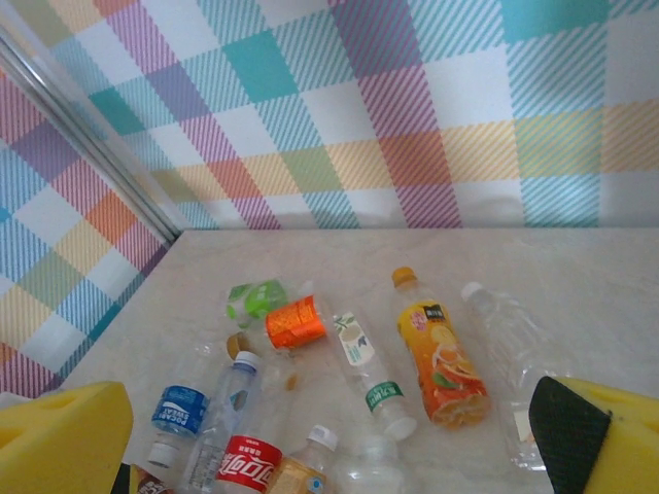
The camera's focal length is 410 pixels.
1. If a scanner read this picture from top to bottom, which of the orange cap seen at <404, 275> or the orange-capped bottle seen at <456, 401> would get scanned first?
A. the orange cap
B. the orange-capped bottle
A.
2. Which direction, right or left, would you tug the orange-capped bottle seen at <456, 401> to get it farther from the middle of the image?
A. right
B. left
A.
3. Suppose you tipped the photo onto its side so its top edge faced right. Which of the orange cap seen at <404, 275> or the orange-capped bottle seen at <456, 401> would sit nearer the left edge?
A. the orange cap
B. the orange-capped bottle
B.
